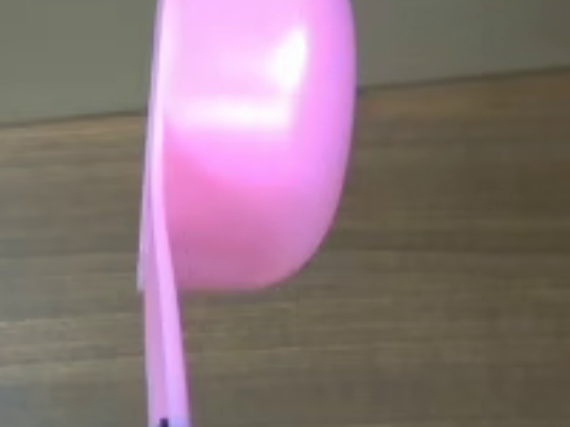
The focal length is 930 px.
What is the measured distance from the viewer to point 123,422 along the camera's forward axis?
0.499 m

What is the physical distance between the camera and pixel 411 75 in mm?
592

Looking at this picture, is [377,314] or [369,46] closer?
[377,314]

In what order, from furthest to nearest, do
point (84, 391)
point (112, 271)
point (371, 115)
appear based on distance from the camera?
point (371, 115) → point (112, 271) → point (84, 391)

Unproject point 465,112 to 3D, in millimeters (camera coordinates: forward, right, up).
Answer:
(585, 111, 64)

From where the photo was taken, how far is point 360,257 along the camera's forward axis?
0.540 m

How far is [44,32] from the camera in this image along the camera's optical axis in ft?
1.702

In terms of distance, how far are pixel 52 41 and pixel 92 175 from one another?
3.61 inches

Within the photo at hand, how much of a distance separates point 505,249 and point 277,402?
0.156 meters

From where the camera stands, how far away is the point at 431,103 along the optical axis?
589mm

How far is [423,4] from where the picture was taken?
532 millimetres

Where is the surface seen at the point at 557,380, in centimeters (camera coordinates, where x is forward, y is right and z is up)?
(50.1, 14.0, -8.5)

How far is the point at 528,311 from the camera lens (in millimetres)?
520

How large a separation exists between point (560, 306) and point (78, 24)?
31.0 centimetres

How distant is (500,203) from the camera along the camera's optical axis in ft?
1.813

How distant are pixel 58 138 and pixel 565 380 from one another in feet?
1.095

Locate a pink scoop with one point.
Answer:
(255, 92)

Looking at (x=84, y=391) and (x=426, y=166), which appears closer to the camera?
(x=84, y=391)
